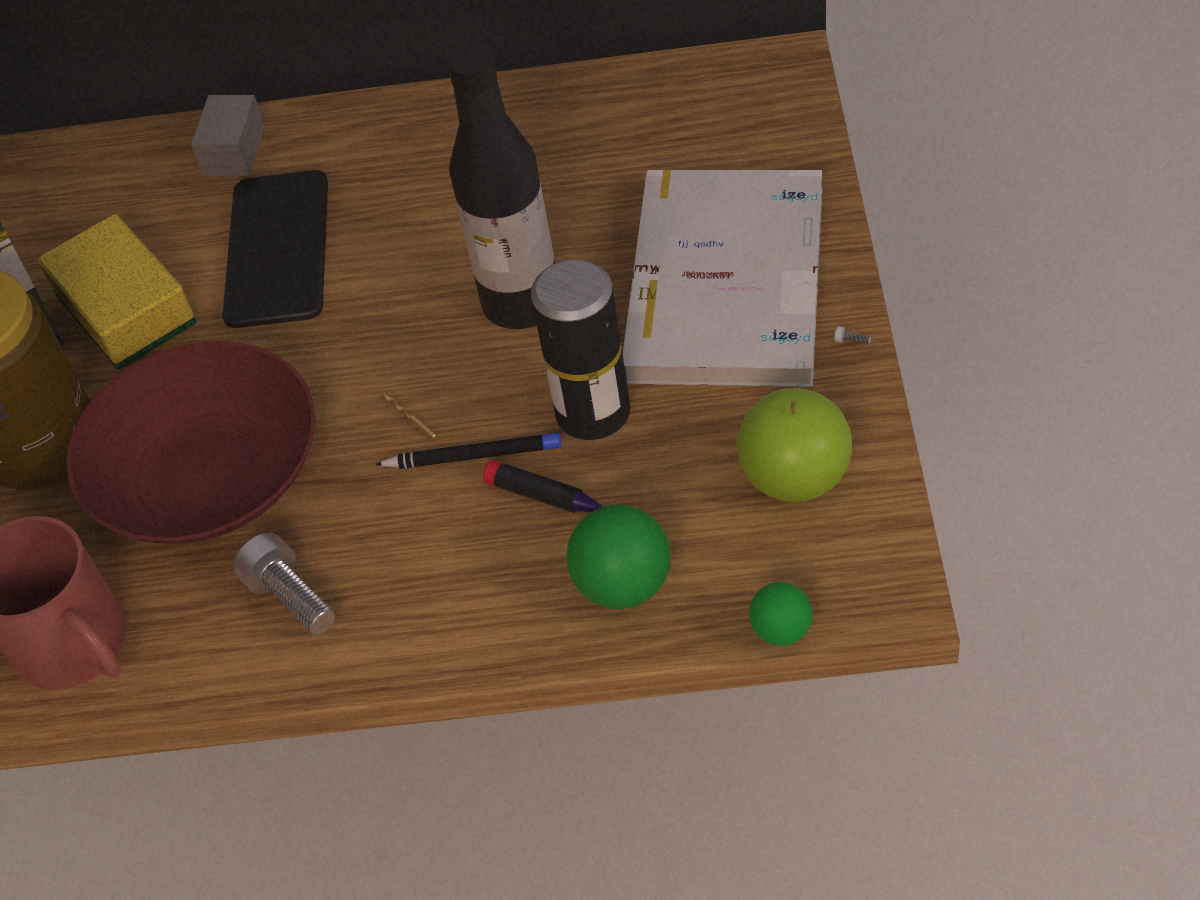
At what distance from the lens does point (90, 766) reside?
2.00m

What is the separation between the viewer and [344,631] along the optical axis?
3.866 ft

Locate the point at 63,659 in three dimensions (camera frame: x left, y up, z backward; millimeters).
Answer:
(343, -134, -1150)

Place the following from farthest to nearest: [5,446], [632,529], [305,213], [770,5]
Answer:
1. [770,5]
2. [305,213]
3. [5,446]
4. [632,529]

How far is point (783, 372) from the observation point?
1255 mm

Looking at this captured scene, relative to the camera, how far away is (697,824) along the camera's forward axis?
1.88m

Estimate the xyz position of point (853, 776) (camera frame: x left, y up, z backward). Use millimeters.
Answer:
(-267, -344, -1895)

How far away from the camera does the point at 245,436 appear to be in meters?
1.28

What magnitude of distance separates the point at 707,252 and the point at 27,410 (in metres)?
0.49

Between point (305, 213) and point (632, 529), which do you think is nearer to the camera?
point (632, 529)

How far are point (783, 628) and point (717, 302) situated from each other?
28.4cm

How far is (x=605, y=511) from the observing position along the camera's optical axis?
1.14 m

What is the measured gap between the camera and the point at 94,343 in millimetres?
1360

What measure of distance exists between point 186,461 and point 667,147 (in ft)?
1.48

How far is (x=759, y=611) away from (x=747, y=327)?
24.6 centimetres

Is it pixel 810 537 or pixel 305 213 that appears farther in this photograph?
pixel 305 213

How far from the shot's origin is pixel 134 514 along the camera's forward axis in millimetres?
1240

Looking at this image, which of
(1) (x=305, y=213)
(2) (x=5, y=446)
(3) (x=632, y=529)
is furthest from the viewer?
(1) (x=305, y=213)

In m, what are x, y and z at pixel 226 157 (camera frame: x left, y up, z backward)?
(0.299, 0.234, -1.440)

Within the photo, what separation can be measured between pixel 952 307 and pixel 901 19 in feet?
1.84

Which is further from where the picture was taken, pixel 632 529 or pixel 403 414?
pixel 403 414

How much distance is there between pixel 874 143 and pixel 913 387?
1.420 feet

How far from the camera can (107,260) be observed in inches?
53.33
